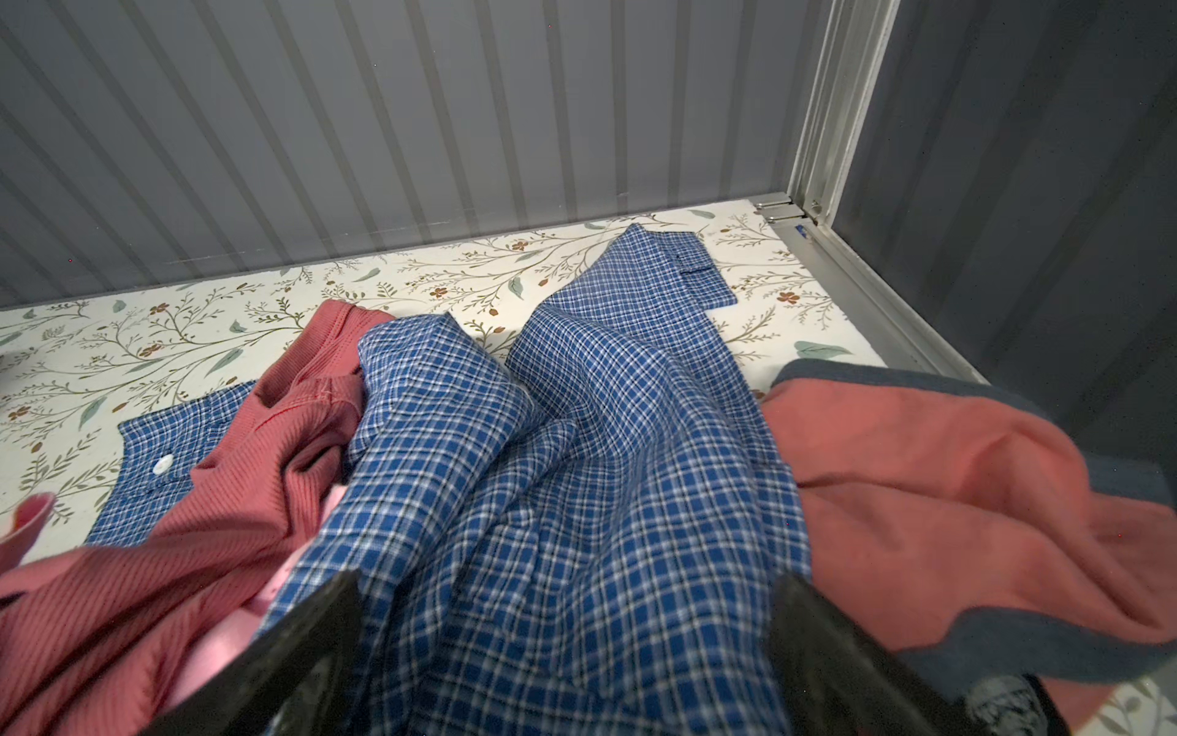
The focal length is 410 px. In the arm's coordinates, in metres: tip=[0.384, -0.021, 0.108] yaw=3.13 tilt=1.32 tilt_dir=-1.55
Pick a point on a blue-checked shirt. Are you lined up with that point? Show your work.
Blue-checked shirt: at (566, 525)
Spot straight below the gripper: (570, 626)
Error right in the image ≈ -0.002 m
Error up in the image ≈ 0.034 m
Image right, in the arm's axes = (cos(yaw), sin(yaw)) = (cos(3.13), sin(3.13)) = (-1.000, 0.012)
Image up, in the arm's axes = (-sin(yaw), cos(yaw)) = (-0.012, -1.000)
Move = error right * image right + error up * image up = -0.002 * (-1.000, 0.012) + 0.034 * (-0.012, -1.000) = (0.002, -0.034) m
New position = tip + move = (0.384, -0.021) + (0.002, -0.034) = (0.386, -0.055) m
Length of the move = sqrt(0.002^2 + (-0.034)^2) = 0.034 m
Lined up (within 0.02 m)? 0.034 >= 0.02, so no
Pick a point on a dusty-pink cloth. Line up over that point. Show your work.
Dusty-pink cloth: at (214, 650)
Spot straight below the gripper: (570, 626)
Error right in the image ≈ -0.091 m
Error up in the image ≈ -0.003 m
Image right, in the arm's axes = (cos(yaw), sin(yaw)) = (cos(3.13), sin(3.13)) = (-1.000, 0.012)
Image up, in the arm's axes = (-sin(yaw), cos(yaw)) = (-0.012, -1.000)
Move = error right * image right + error up * image up = -0.091 * (-1.000, 0.012) + (-0.003) * (-0.012, -1.000) = (0.091, 0.002) m
New position = tip + move = (0.384, -0.021) + (0.091, 0.002) = (0.475, -0.019) m
Length of the move = sqrt(0.091^2 + 0.002^2) = 0.091 m
Already lined up (within 0.02 m)? 0.091 >= 0.02, so no
